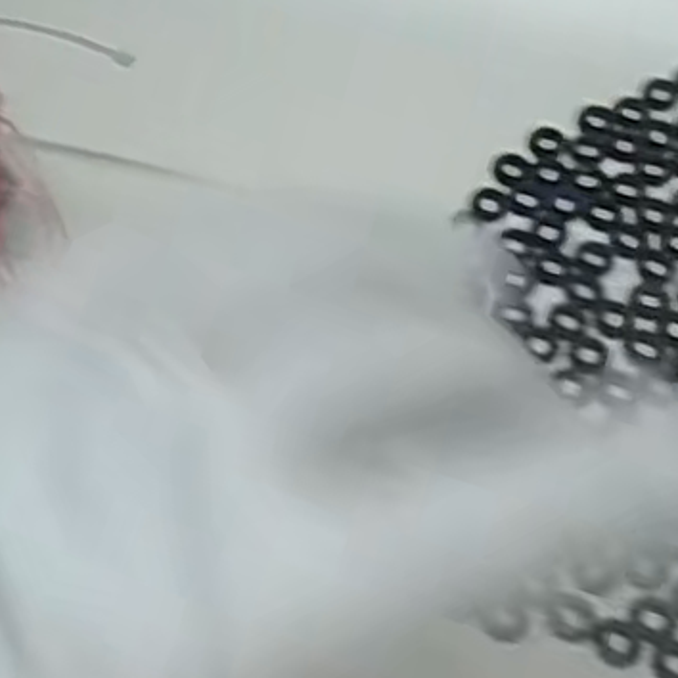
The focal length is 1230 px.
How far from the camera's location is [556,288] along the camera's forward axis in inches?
12.86

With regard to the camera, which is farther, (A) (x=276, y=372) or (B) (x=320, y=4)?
(B) (x=320, y=4)

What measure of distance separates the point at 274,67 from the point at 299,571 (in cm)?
22.1

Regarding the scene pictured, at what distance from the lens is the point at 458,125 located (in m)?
0.35

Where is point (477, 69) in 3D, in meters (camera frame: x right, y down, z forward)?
(0.040, -0.078, 0.356)

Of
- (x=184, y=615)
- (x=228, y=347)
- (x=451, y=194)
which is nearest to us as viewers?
(x=184, y=615)

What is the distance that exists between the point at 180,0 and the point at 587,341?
0.503ft

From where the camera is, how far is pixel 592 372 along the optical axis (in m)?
0.32

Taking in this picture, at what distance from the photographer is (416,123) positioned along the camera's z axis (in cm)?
34.7

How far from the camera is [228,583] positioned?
0.498ft

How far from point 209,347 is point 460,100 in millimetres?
200

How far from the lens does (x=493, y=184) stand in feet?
1.11

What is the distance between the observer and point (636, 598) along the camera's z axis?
296mm

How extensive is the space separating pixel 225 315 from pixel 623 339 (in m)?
0.17

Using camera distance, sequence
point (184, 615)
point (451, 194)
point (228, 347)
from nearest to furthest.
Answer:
point (184, 615), point (228, 347), point (451, 194)

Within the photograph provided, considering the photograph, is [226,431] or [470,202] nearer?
[226,431]

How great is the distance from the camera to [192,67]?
341mm

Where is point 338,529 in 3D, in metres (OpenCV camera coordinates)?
(0.000, 0.024, 0.159)

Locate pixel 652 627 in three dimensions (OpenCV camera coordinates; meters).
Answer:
(0.070, 0.064, 0.292)

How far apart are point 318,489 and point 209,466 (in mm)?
14

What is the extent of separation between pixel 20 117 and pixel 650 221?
0.556 ft

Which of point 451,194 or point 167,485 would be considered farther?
point 451,194

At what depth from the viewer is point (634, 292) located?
327 mm
